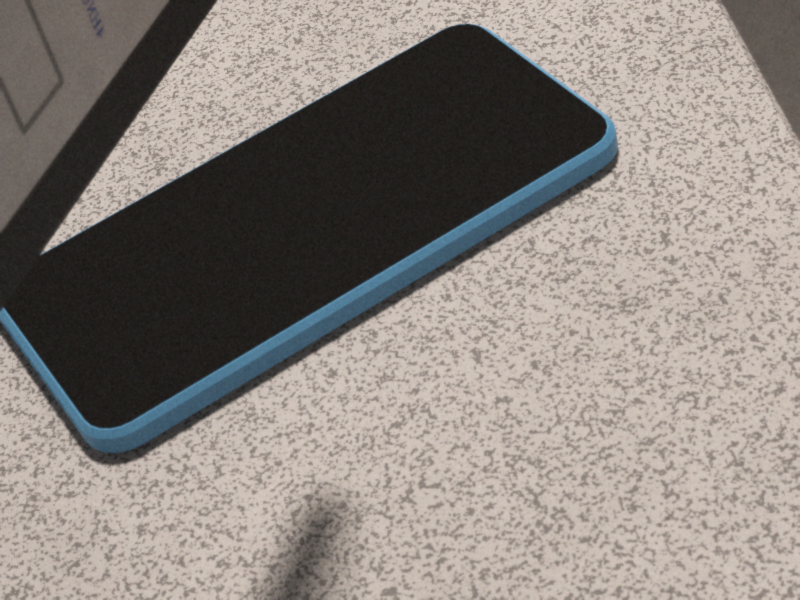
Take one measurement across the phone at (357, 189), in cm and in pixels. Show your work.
Actual size ≈ 15.6 cm
Edges: (42, 378), (550, 74)
Size in pixels = sqrt((550 - 42)^2 + (378 - 74)^2) = 592 px
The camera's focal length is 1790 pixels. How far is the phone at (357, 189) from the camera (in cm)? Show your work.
Distance from the camera = focal length * actual size / size in pixels = 1790 * 15.6 / 592 = 47.2 cm
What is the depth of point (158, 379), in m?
0.428
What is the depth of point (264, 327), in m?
0.433
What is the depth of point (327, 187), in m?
0.466
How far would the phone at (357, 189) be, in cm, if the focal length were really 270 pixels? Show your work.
Distance from the camera = focal length * actual size / size in pixels = 270 * 15.6 / 592 = 7.1 cm
